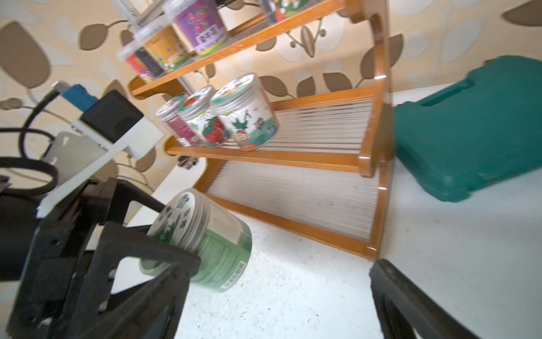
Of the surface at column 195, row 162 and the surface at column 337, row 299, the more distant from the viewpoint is the surface at column 195, row 162.
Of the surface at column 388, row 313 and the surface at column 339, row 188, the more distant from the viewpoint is the surface at column 339, row 188.
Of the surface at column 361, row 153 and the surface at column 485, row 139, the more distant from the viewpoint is the surface at column 485, row 139.
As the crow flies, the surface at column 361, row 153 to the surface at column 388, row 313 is 5.4 in.
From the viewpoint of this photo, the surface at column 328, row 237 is 12.5 in away.
